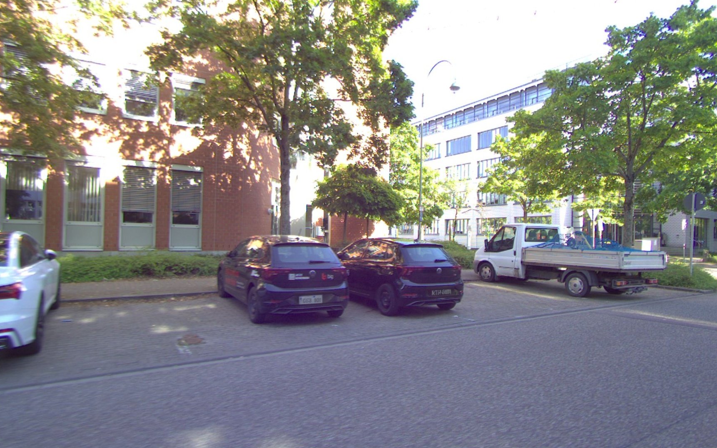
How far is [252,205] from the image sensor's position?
18.1 m

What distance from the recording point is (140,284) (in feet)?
31.0

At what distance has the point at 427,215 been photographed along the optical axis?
33.4m

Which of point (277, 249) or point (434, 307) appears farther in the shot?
point (434, 307)

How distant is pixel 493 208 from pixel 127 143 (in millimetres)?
43046

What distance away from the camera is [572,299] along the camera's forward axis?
397 inches

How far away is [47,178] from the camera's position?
1396 cm

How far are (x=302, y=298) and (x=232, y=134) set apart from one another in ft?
41.4

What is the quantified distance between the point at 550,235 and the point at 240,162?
40.7 ft

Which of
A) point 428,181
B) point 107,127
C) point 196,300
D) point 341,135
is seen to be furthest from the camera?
point 428,181

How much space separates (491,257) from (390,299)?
6.79 meters

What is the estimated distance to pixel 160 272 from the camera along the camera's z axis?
1127 centimetres

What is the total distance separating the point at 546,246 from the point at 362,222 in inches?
648

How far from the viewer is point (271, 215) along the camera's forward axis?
2078 centimetres

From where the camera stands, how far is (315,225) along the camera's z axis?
80.6 ft

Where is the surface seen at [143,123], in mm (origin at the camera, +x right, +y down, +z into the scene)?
(-8331, -3751, 15648)

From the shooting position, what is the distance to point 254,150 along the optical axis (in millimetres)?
18170

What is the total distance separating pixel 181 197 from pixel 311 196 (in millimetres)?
5862

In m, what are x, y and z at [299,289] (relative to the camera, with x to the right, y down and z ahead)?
(-0.97, 1.02, 6.67)

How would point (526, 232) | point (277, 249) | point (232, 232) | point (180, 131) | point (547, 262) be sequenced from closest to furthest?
point (277, 249), point (547, 262), point (526, 232), point (180, 131), point (232, 232)

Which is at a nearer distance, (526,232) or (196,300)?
(196,300)

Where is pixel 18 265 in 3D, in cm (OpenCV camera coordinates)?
(-417, 48, 490)

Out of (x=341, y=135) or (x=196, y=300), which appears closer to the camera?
(x=196, y=300)
